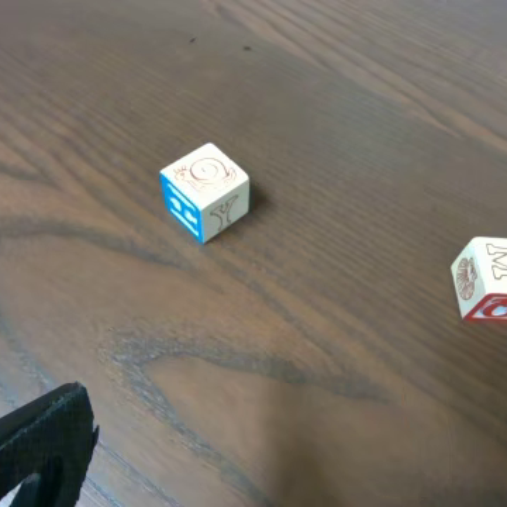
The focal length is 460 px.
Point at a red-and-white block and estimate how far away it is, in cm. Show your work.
Position in the image: (500, 289)
Endpoints: (498, 238), (498, 320)
Size in pixels = 320 - 238 = 82 px
Actual size ≈ 3.9 cm
Depth = focal length × actual size / size in pixels = 460 × 3.9 / 82 = 21.9 cm
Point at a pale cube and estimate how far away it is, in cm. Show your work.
Position in the image: (203, 180)
Endpoints: (171, 214), (239, 168)
Size in pixels = √((239 - 171)² + (214 - 168)²) = 82 px
Actual size ≈ 4.1 cm
Depth = focal length × actual size / size in pixels = 460 × 4.1 / 82 = 23.0 cm
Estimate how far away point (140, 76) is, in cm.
28.6
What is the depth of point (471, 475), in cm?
18.5
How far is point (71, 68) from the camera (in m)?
0.282
